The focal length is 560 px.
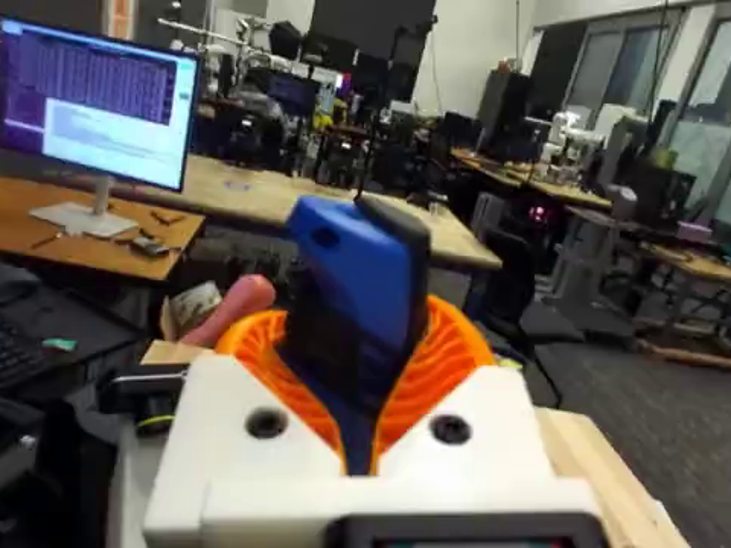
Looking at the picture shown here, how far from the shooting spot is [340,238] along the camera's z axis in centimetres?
13.3

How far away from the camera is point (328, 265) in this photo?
13.3 cm

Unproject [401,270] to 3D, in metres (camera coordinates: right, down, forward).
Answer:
(0.008, -0.001, 0.130)

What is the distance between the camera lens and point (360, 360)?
133mm

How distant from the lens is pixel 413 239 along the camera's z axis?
0.426ft

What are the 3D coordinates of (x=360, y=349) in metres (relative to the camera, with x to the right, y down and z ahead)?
(-0.001, 0.018, 0.133)

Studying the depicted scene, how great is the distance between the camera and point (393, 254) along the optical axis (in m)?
0.13

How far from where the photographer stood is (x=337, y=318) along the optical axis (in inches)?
5.27

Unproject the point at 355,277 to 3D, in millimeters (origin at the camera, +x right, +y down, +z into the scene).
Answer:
(-2, 1, 132)

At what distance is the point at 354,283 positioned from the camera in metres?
0.13

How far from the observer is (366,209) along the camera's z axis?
140mm

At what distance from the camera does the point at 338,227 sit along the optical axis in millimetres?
132
